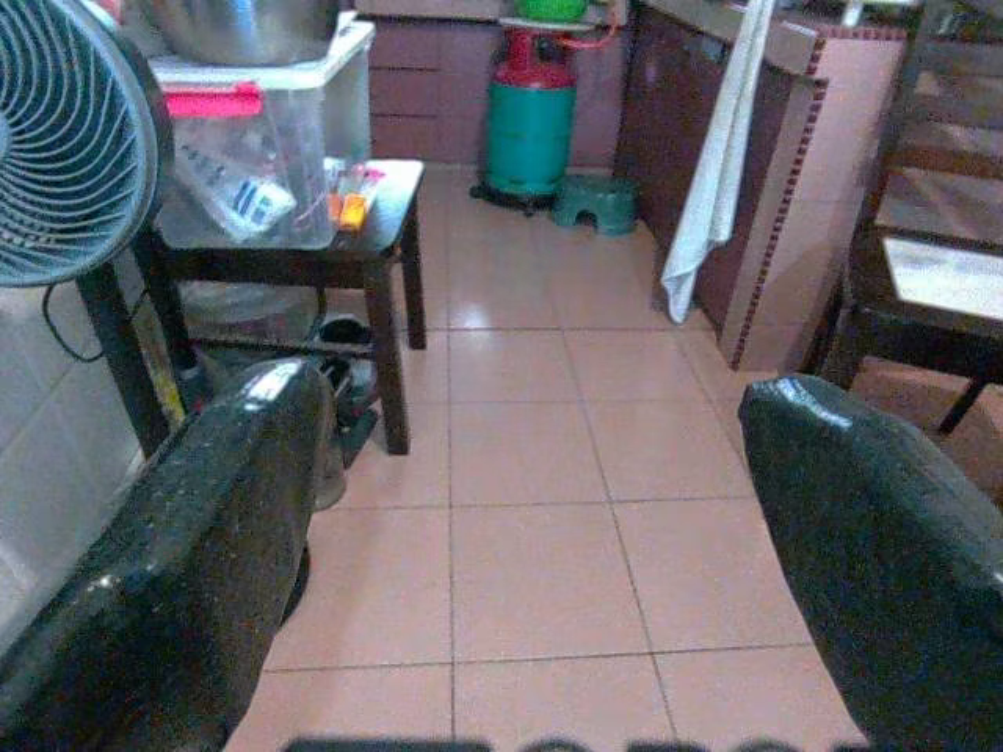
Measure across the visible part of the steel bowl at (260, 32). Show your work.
Actual span ≈ 20.7 cm
Edges: (162, 32), (333, 32)
Span in the image = 333 - 162 = 171 px
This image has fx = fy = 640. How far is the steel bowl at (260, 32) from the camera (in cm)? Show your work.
Depth = focal length · actual span / span in the image = 640 · 20.7 / 171 = 77.5 cm
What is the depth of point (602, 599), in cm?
92.9
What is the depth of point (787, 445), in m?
0.087
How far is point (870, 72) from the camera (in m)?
1.042
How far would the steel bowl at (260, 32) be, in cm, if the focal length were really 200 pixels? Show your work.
Depth = focal length · actual span / span in the image = 200 · 20.7 / 171 = 24.2 cm
